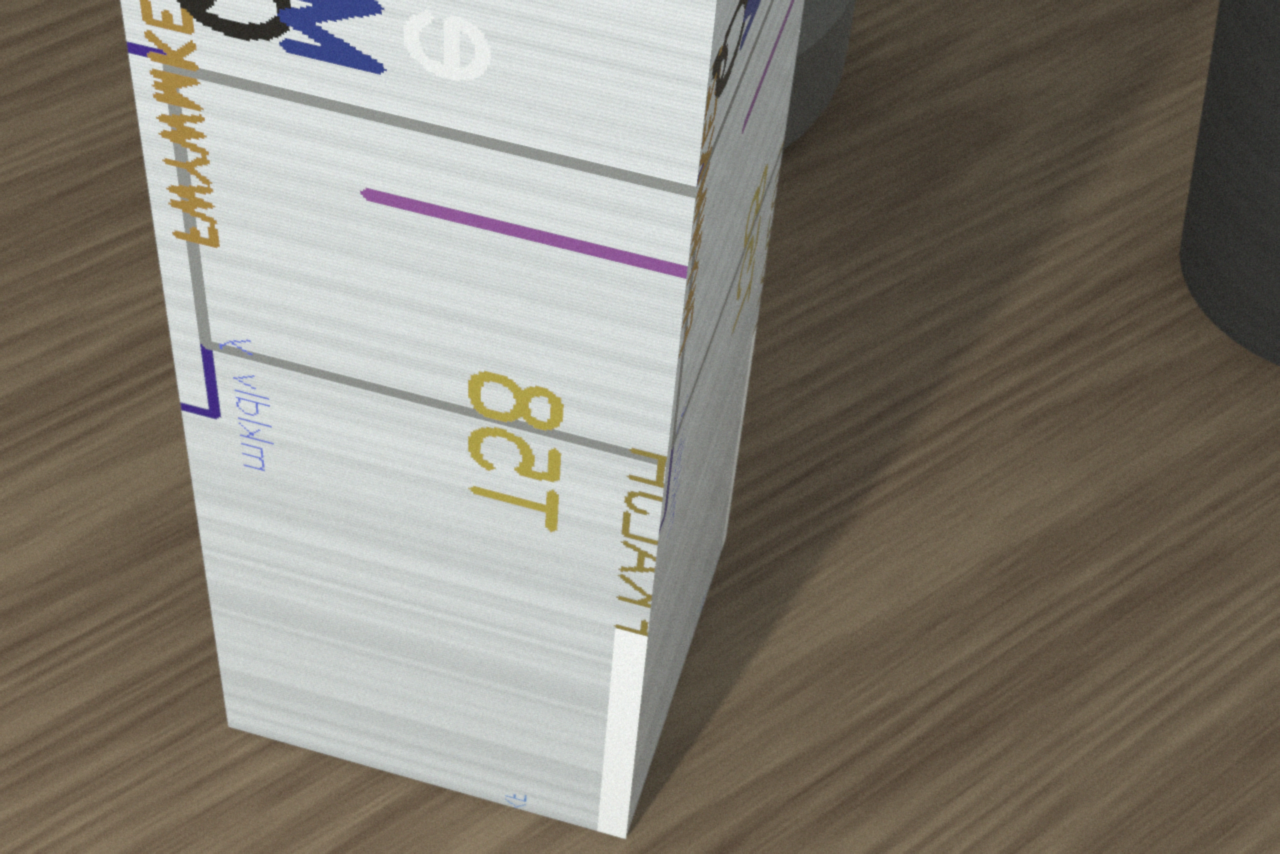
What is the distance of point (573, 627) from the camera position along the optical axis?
338 mm

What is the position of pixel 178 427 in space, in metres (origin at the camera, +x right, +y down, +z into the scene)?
(-0.093, 0.000, 0.436)

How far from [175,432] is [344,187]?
0.548 ft

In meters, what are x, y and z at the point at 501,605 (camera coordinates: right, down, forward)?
(-0.022, 0.028, 0.339)

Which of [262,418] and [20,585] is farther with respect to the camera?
[20,585]

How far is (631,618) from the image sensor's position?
33.2 centimetres

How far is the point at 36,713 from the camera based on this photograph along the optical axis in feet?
1.279

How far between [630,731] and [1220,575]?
138 mm

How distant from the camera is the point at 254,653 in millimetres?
369

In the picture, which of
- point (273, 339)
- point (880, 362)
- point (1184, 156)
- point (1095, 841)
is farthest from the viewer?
point (1184, 156)

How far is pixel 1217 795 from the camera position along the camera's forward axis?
0.394 meters

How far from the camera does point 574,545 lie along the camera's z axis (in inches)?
12.69

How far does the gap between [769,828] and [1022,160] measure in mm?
192

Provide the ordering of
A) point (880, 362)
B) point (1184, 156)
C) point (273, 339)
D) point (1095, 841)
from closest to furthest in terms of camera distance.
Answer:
point (273, 339) → point (1095, 841) → point (880, 362) → point (1184, 156)

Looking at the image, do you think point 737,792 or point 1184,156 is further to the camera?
point 1184,156

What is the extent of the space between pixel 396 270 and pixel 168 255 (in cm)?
3.5

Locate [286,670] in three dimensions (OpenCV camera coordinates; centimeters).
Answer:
(-6.0, 4.2, 37.0)

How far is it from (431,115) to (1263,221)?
0.757 ft

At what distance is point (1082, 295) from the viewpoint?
0.477 meters

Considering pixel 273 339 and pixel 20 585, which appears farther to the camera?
pixel 20 585

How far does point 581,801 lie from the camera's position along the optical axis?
0.375 metres

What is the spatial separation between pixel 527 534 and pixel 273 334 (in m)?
0.049

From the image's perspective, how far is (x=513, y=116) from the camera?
0.864 feet
